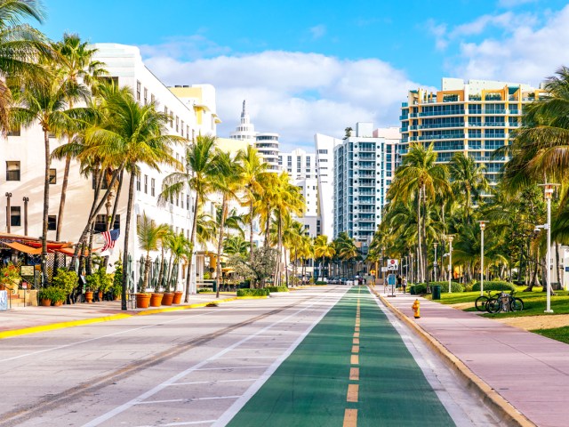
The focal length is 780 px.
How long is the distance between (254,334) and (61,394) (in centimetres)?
1215

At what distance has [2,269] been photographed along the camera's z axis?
122ft

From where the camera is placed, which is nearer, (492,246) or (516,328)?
(516,328)

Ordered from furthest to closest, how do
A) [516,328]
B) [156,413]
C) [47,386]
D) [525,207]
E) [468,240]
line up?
[468,240] > [525,207] > [516,328] > [47,386] > [156,413]

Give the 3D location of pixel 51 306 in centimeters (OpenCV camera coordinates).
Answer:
(-1219, 485, 4069)

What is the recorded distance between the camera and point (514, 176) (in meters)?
35.3

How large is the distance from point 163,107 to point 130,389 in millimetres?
57705

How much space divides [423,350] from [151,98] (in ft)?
157

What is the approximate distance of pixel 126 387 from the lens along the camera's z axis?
12.0m

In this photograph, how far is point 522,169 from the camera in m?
34.6

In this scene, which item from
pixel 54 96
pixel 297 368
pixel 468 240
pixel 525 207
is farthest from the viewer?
pixel 468 240

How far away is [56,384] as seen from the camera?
1238cm

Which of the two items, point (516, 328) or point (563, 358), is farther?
point (516, 328)

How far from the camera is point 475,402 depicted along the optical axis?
11023 mm

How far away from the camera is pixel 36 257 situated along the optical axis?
167 ft

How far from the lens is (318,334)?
77.8 ft

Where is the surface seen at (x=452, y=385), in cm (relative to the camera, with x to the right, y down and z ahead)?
(275, 282, 1277)

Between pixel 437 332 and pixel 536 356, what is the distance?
25.1 ft

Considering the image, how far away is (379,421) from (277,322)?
67.9 feet

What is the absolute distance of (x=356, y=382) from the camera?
42.0ft

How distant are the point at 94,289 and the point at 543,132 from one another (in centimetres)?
2821

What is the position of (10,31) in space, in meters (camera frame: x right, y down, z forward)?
(-9.55, -6.33, 27.12)

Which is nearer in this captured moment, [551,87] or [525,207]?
[551,87]
